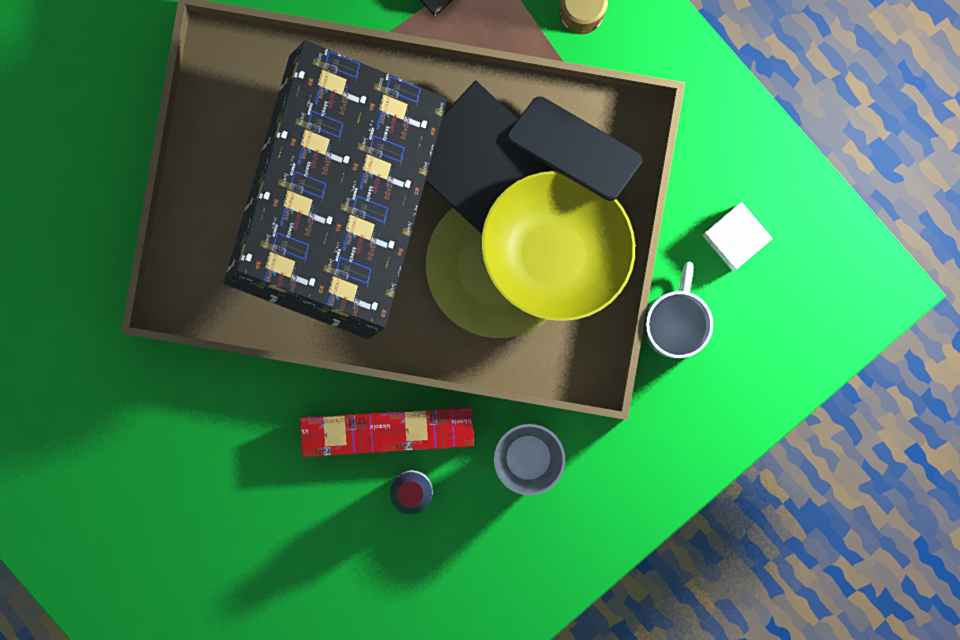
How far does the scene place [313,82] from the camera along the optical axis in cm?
398.1

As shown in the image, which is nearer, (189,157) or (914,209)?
(189,157)

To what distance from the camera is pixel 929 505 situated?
15.851ft

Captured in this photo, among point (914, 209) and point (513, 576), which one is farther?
point (914, 209)

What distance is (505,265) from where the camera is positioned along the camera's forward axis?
404.8 cm

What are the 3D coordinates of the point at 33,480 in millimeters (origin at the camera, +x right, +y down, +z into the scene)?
(-530, 191, 4122)

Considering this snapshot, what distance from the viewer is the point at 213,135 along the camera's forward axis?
162.40 inches

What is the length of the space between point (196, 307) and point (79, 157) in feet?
0.744

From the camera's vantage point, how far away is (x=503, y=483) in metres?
4.024

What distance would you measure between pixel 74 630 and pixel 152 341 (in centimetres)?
35.5

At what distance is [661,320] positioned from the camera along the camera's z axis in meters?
4.121

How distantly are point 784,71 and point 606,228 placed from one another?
85.3 cm

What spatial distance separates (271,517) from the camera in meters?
4.121

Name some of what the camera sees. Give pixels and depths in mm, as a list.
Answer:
- phone (575,148): 4059 mm
- cube (737,236): 4070 mm

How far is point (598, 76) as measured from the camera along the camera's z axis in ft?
13.372

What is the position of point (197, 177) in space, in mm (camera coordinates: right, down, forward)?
(-336, -169, 4124)

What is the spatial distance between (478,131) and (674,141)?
0.230m
